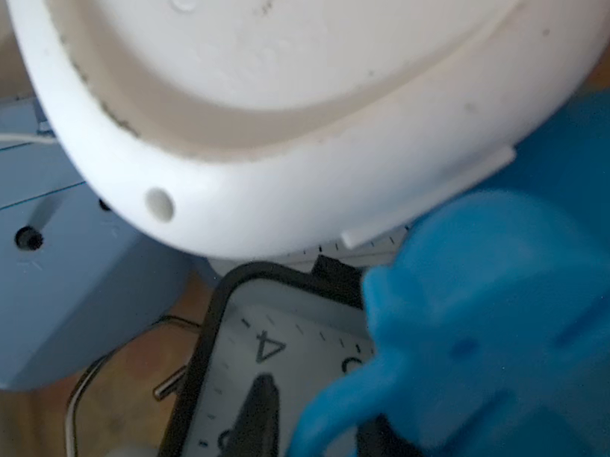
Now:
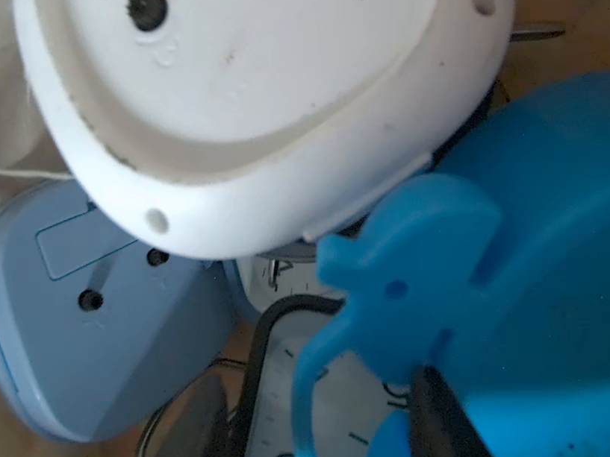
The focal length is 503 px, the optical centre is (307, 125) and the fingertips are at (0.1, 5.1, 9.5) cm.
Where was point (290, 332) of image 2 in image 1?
[250, 301]
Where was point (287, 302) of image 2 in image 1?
[253, 268]
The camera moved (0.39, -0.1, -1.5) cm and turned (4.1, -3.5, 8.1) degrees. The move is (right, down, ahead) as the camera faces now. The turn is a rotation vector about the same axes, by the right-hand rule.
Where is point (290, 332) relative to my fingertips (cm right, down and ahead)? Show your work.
Match in image 1: (250, 301)
Lens distortion: small, but non-square pixels can throw off triangulation
Depth by eye ≈ 15.8 cm
Right of the camera ≈ -0.6 cm
Down from the camera ≈ 6.1 cm
Offset = (right, down, depth) - fingertips = (-0.6, 6.1, 15.8) - (0.1, 5.1, 9.5) = (-0.7, 1.0, 6.3) cm
Is that point where the fingertips would close? no
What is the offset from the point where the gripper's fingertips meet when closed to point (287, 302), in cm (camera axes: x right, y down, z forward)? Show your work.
Match in image 1: (253, 268)
Lens distortion: small, but non-square pixels can throw off triangulation
Depth by eye ≈ 16.7 cm
Right of the camera ≈ -0.7 cm
Down from the camera ≈ 5.5 cm
Offset = (right, down, depth) - fingertips = (-0.7, 5.5, 16.7) - (0.1, 5.1, 9.5) = (-0.8, 0.4, 7.2) cm
Is that point where the fingertips would close? no
